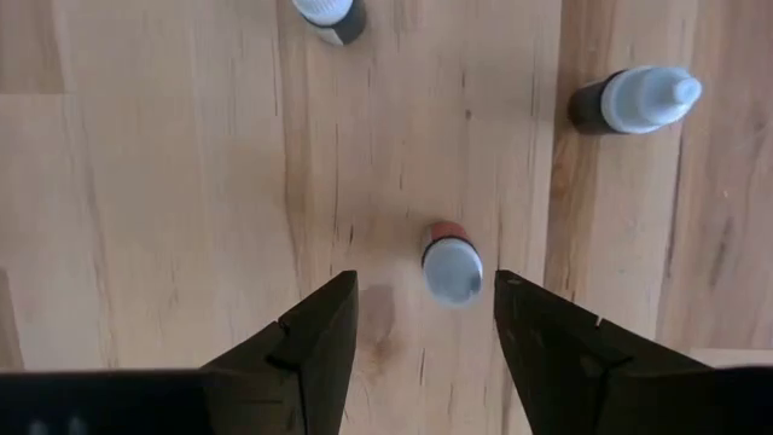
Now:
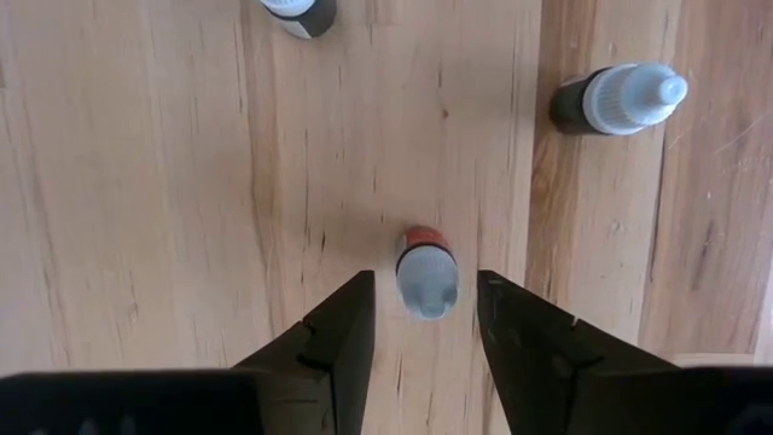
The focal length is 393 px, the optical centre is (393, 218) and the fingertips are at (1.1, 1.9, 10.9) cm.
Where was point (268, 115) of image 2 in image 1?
[302, 117]
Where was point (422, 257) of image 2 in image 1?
[446, 249]
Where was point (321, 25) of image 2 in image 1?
[353, 33]
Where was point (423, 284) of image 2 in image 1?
[447, 274]
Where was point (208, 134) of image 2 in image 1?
[245, 134]
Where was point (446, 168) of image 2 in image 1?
[469, 166]
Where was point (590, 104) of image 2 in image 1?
[607, 105]
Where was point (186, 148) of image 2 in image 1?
[225, 146]
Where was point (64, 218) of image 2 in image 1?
[114, 212]
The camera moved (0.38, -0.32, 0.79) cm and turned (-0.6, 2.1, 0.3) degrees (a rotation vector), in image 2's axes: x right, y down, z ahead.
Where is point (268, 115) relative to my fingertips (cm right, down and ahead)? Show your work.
Same point in image 1: (302, 117)
Lens distortion: small
Without the rotation = (302, 117) rotated by (0.6, -2.1, -0.3) degrees = (286, 112)
Disparity in x = 286 - 268 = 18 px
Pixels from centre = 286 - 393 = -107 px
Depth = (focal length · move right - pixels from centre · move ahead) / disparity = (393 · 0.38 - (-107) · 0.79) / 18 = (149.34 - (-84.53)) / 18 = 233.87 / 18 = 13.0 cm
Right of the camera = (x - centre x) · depth / focal length = (268 - 393) · 13.0 / 393 = -4.1 cm
Down from the camera = (y - centre y) · depth / focal length = (115 - 218) · 13.0 / 393 = -3.4 cm
Offset = (right, down, depth) - fingertips = (-4.1, -3.4, 13.0) - (1.1, 1.9, 10.9) = (-5.2, -5.3, 2.1) cm
Is that point where the fingertips would close? no
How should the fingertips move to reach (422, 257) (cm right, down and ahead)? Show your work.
Same point in image 1: (446, 249)
Lens distortion: small
Without the rotation = (446, 249) rotated by (0.6, -2.1, -0.3) degrees = (432, 244)
Disparity in y = 244 - 257 = -13 px
Pixels from centre = 244 - 218 = 26 px
Depth = (focal length · move down - pixels from centre · move ahead) / disparity = (393 · (-0.32) - 26 · 0.79) / (-13) = (-125.76 - 20.54) / (-13) = -146.3 / (-13) = 11.3 cm
Right of the camera = (x - centre x) · depth / focal length = (422 - 393) · 11.3 / 393 = 0.8 cm
Down from the camera = (y - centre y) · depth / focal length = (257 - 218) · 11.3 / 393 = 1.1 cm
Offset = (right, down, depth) - fingertips = (0.8, 1.1, 11.3) - (1.1, 1.9, 10.9) = (-0.3, -0.8, 0.4) cm
Is that point where the fingertips would close? maybe
